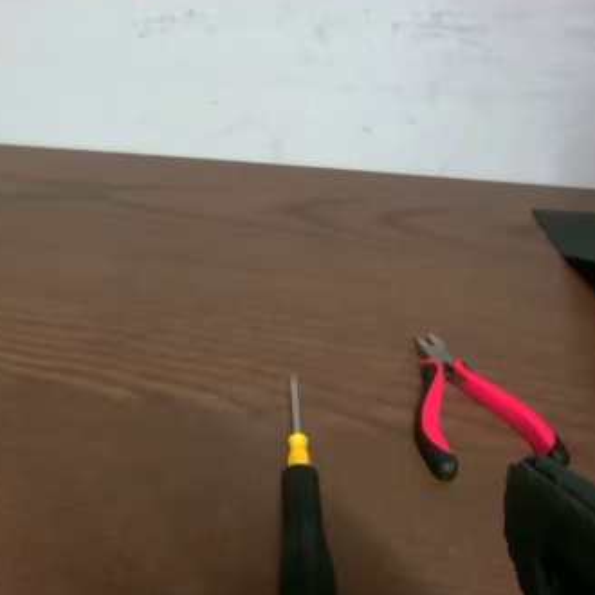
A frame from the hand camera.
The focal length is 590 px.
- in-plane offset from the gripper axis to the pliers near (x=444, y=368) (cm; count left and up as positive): (-13.4, -13.2)
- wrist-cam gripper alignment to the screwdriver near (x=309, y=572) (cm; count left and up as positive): (-3.6, -14.4)
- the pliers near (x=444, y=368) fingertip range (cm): 29.1
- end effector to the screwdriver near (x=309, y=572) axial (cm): 9.2
